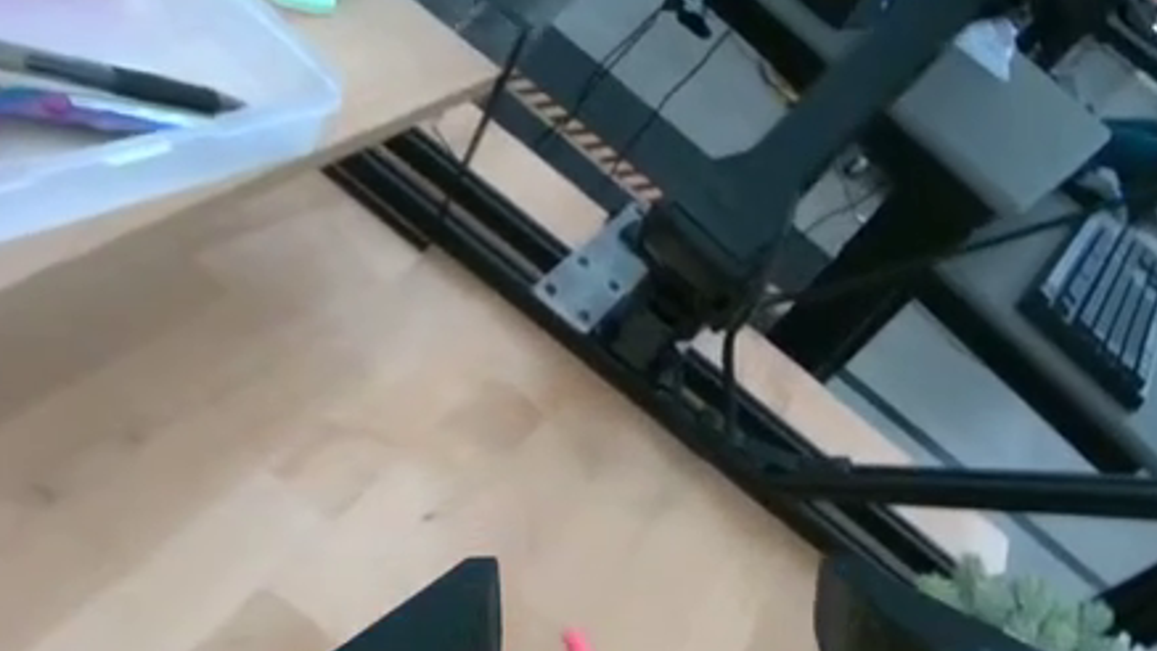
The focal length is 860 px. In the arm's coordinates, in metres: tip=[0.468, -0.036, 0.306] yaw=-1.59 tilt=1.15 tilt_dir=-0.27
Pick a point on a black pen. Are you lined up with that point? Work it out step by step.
Black pen: at (25, 62)
Going straight down, the gripper lands: below the picture
Gap right in the picture ≈ -0.168 m
Gap up in the picture ≈ 0.248 m
Picture right, in the arm's axes = (cos(yaw), sin(yaw)) = (cos(-1.59), sin(-1.59)) = (-0.019, -1.000)
Picture up, in the arm's axes = (-sin(yaw), cos(yaw)) = (1.000, -0.019)
Move = gap right * picture right + gap up * picture up = -0.168 * (-0.019, -1.000) + 0.248 * (1.000, -0.019) = (0.251, 0.163) m
New position = tip + move = (0.468, -0.036) + (0.251, 0.163) = (0.719, 0.127) m
Length of the move = sqrt(0.251^2 + 0.163^2) = 0.299 m
Lined up (within 0.02 m)? 0.299 >= 0.02, so no
